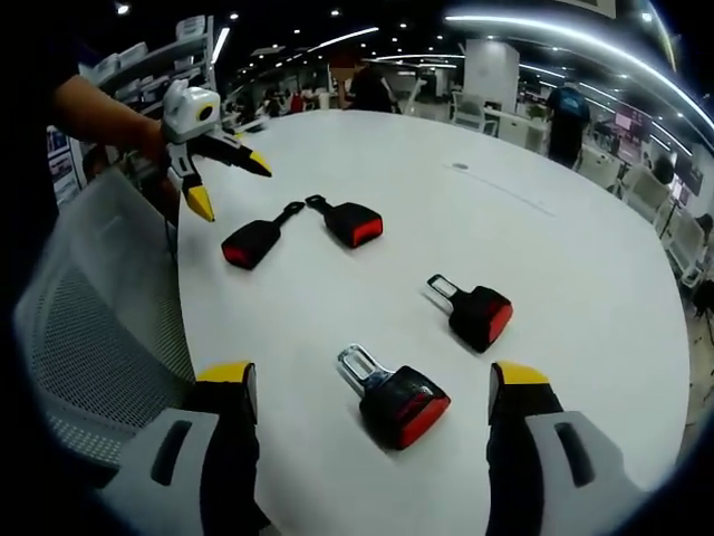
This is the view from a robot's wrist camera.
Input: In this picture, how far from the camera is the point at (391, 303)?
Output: 8.8 in.
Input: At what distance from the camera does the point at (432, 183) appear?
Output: 16.7 in.
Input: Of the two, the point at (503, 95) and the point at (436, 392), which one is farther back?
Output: The point at (503, 95).
